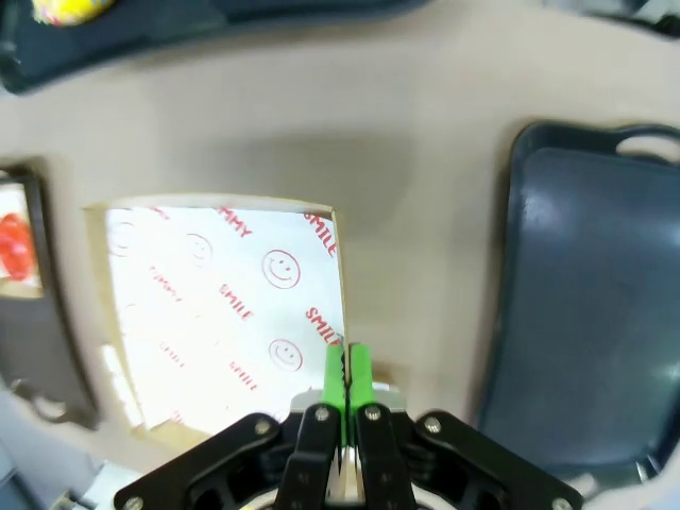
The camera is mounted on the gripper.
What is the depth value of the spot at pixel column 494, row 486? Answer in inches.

2.4

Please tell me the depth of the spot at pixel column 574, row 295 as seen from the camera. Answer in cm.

29.3

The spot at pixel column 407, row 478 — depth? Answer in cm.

6.3

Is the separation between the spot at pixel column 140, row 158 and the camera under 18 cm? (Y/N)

N

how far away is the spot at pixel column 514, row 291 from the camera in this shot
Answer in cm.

30.1

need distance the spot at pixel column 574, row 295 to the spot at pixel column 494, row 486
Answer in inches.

11.3

